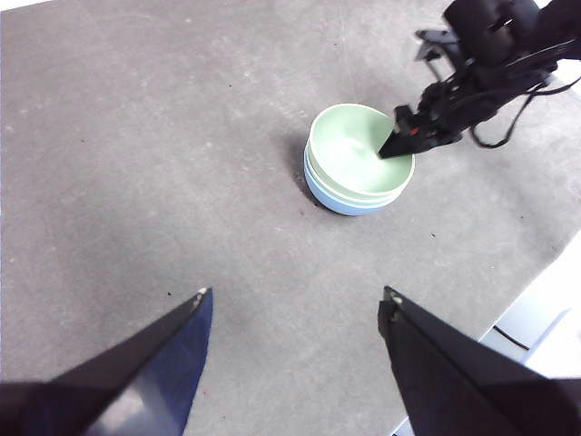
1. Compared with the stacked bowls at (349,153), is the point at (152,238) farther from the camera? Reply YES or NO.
NO
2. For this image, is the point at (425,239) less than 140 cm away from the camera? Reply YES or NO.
YES
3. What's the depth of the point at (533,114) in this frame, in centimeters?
Approximately 76.7 cm
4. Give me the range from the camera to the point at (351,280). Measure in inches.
Approximately 20.0 in
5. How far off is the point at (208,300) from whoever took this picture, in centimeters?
Approximately 12.3 cm
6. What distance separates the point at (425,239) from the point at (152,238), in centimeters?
Approximately 35.4 cm
